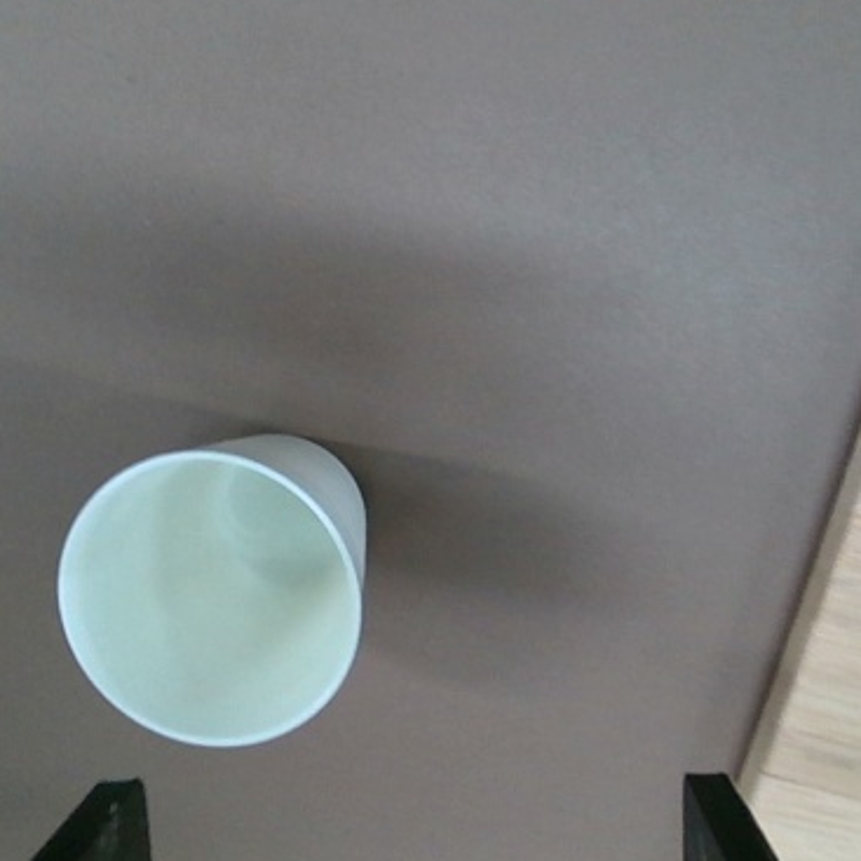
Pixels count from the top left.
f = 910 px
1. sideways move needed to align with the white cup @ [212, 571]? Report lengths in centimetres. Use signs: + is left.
7.1
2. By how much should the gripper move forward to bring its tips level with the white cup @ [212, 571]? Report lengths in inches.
4.9
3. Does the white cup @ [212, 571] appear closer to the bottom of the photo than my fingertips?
no
